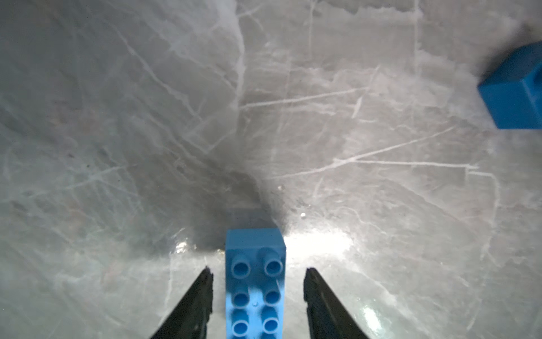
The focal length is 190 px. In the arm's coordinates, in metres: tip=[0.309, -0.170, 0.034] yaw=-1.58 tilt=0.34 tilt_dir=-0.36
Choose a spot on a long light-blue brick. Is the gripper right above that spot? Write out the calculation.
Long light-blue brick: pixel (255, 281)
Going straight down, the gripper lands at: (262, 277)
Error right in the image ≈ -0.004 m
Error up in the image ≈ -0.001 m
Image right, in the arm's axes = (cos(yaw), sin(yaw)) = (cos(-1.58), sin(-1.58)) = (-0.009, -1.000)
Image up, in the arm's axes = (-sin(yaw), cos(yaw)) = (1.000, -0.009)
Move = error right * image right + error up * image up = -0.004 * (-0.009, -1.000) + (-0.001) * (1.000, -0.009) = (-0.001, 0.004) m
Target = tip + move = (0.309, -0.170) + (-0.001, 0.004) = (0.308, -0.166) m
Length of the move = sqrt((-0.001)^2 + 0.004^2) = 0.004 m
Lined up (within 0.02 m)? 0.004 < 0.02, so yes
